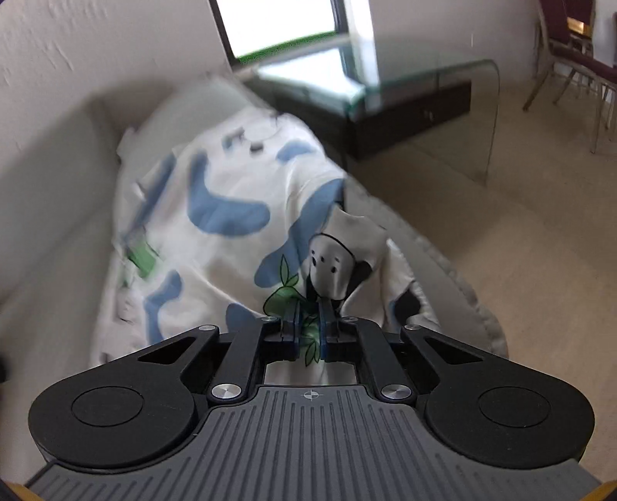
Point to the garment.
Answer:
[216,216]

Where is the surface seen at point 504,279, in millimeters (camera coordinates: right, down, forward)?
(510, 91, 653)

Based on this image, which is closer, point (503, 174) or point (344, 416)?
point (344, 416)

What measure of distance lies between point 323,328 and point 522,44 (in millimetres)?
1972

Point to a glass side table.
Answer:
(424, 77)

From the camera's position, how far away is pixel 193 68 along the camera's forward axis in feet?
1.838

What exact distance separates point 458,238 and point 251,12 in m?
0.896

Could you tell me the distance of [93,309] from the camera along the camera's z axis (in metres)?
0.313

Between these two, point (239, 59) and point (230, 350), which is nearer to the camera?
point (230, 350)

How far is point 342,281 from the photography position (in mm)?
121

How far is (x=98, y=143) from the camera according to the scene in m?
0.443

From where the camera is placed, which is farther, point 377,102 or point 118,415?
point 377,102

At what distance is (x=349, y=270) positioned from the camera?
0.122m

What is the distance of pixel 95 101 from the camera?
18.36 inches

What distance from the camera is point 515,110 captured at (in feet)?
3.905

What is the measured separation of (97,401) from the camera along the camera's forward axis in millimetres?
44

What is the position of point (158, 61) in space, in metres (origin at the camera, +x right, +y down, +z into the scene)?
(-0.374, -0.437, 0.502)

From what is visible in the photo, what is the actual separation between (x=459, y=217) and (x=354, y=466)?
0.904 meters
